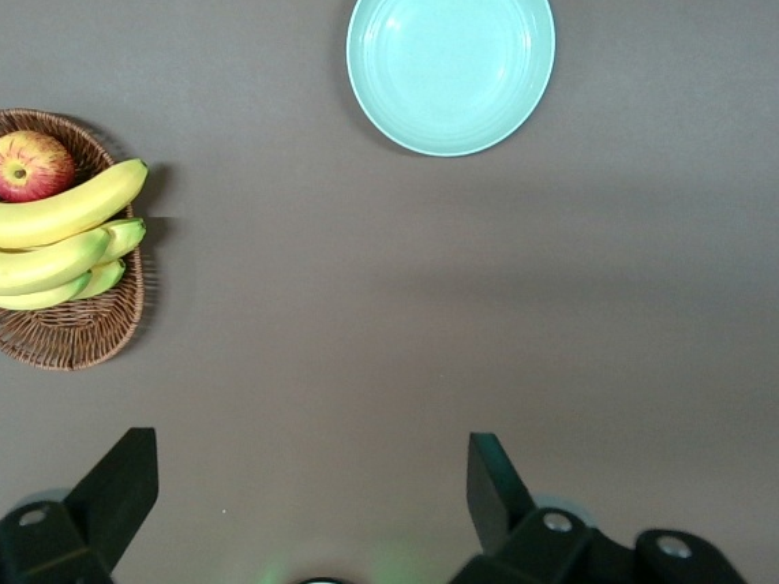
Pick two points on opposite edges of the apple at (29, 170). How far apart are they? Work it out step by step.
Actual span ≈ 6.6 cm
Endpoints: (29, 131), (29, 201)
Apparent span = 201 - 131 = 70 px
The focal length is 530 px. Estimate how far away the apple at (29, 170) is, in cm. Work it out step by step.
Distance from the camera = focal length * actual span / apparent span = 530 * 6.6 / 70 = 50.0 cm
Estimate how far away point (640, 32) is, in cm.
51.9
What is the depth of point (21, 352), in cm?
58.0
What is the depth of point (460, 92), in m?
0.53
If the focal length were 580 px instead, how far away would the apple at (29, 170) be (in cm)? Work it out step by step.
Distance from the camera = focal length * actual span / apparent span = 580 * 6.6 / 70 = 54.7 cm
